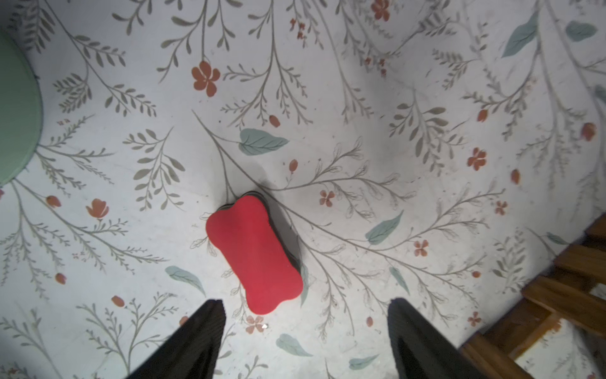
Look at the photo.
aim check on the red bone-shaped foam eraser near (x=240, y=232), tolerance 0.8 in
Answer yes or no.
No
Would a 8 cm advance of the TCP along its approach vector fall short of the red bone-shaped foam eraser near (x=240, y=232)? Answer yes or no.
No
